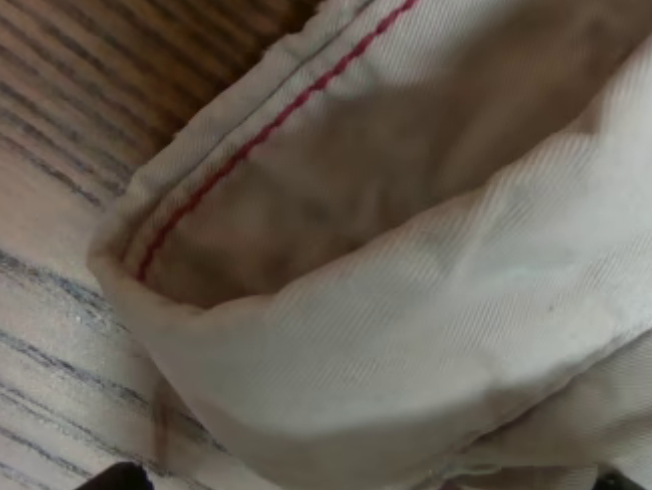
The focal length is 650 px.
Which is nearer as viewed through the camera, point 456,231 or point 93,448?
point 456,231

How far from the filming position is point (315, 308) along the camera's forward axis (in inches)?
3.32

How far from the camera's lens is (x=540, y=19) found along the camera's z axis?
8.1 centimetres

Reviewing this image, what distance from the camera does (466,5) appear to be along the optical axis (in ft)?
0.27

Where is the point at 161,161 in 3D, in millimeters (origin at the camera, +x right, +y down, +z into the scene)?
(-22, -11, 89)

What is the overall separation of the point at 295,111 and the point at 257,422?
43 mm

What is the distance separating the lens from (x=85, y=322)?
0.10 metres

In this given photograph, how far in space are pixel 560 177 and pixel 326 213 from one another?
3.1 cm

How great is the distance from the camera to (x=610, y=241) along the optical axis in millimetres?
84

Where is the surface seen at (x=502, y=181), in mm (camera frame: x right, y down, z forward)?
(22, -8, 80)

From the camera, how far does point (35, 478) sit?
10.5cm

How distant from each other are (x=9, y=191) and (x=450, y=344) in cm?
6.3

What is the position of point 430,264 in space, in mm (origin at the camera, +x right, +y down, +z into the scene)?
(13, 2, 82)

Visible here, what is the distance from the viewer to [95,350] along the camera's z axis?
0.322 feet

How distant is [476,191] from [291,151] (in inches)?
0.98

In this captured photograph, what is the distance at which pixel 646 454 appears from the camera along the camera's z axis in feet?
0.32

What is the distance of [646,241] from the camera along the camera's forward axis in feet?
0.28

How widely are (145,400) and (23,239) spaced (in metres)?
0.03
